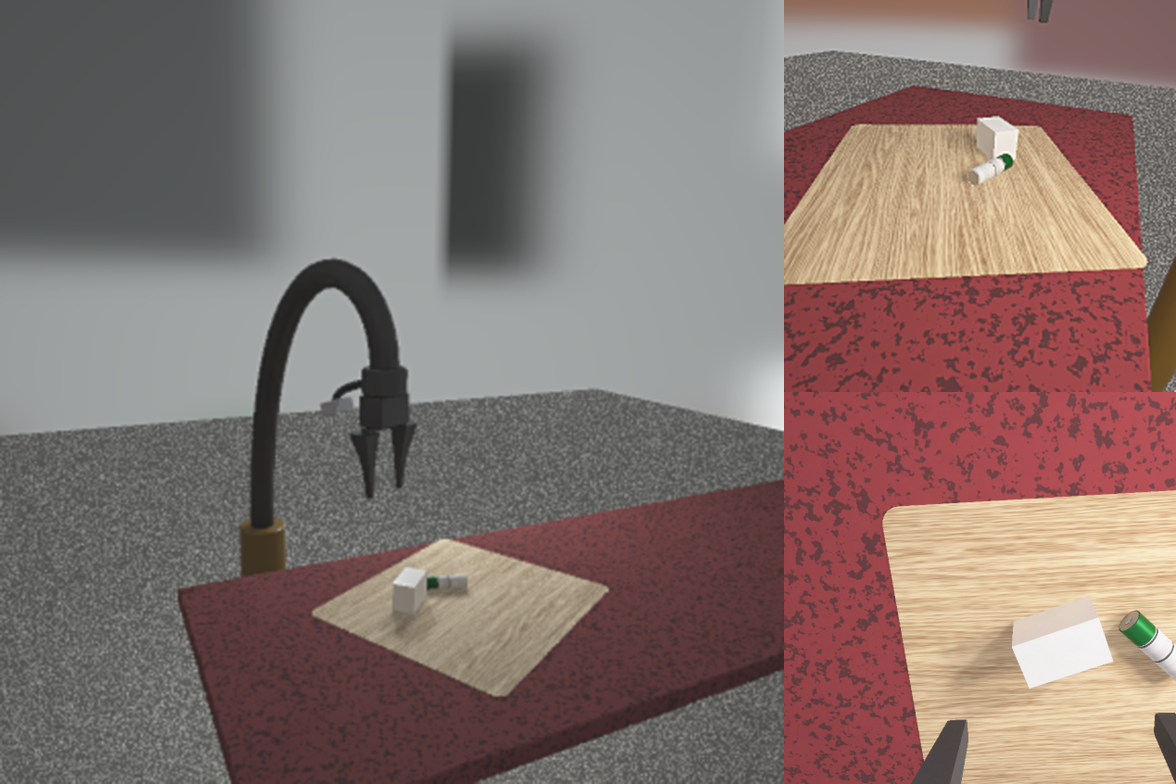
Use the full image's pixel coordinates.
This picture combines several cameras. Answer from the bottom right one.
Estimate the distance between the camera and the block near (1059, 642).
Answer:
10.7 inches
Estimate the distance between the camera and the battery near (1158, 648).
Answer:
11.8 inches
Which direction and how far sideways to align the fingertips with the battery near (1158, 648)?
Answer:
3.5 inches to the right
